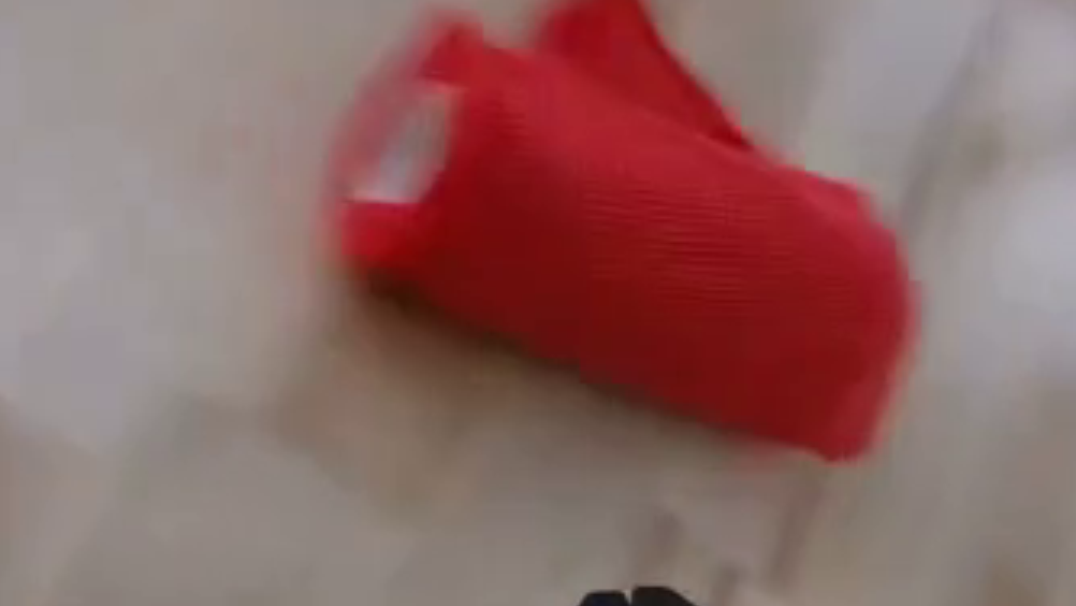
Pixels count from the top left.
What is the real-world size of the red cloth at (x=687, y=269) at its longest? Give it in mm. Reply in plain English.

Looks like 115 millimetres.

